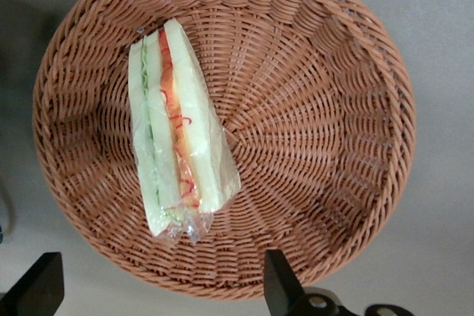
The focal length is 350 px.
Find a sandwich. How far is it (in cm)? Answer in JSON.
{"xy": [175, 134], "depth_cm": 21.7}
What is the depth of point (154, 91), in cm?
23.3
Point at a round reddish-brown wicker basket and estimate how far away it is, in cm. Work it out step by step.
Position in the image: (313, 104)
Opposite edges: (43, 167), (406, 72)
Size in pixels = √((406 − 43)² + (167 − 72)²) = 375 px
Physical size ≈ 28.5 cm
Distance = focal length × physical size / size in pixels = 350 × 28.5 / 375 = 26.6 cm
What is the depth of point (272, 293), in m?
0.133
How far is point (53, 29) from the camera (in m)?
0.300
